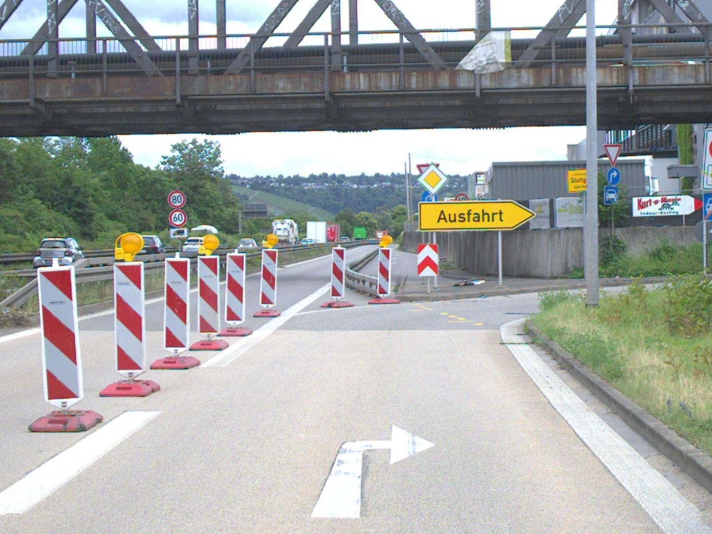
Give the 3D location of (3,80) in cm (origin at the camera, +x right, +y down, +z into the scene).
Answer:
(-1195, -629, 6474)

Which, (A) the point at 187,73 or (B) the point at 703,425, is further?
(A) the point at 187,73

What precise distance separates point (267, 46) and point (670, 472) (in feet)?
180

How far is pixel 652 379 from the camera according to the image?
57.2 ft

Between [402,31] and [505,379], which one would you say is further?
[402,31]

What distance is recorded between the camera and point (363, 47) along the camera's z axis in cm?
6865

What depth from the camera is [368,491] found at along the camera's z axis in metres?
11.5

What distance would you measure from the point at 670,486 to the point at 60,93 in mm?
54593

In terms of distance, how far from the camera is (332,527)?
1009 centimetres

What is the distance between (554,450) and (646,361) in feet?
19.4

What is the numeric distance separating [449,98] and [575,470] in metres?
52.6

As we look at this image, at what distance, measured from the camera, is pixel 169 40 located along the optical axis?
72174mm

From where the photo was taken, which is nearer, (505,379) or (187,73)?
(505,379)

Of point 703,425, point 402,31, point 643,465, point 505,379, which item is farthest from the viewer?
point 402,31

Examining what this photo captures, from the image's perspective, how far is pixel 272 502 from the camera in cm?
1111

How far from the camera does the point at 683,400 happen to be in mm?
15475

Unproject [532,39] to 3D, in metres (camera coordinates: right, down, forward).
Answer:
(5.80, -7.42, 62.59)

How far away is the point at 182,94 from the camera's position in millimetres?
65592

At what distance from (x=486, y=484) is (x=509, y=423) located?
389 centimetres

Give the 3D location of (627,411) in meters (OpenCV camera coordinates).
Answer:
(2.33, 1.24, 16.37)

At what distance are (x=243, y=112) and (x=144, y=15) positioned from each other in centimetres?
828

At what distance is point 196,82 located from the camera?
210 feet

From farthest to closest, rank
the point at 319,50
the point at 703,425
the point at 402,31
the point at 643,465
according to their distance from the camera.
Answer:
the point at 319,50, the point at 402,31, the point at 703,425, the point at 643,465
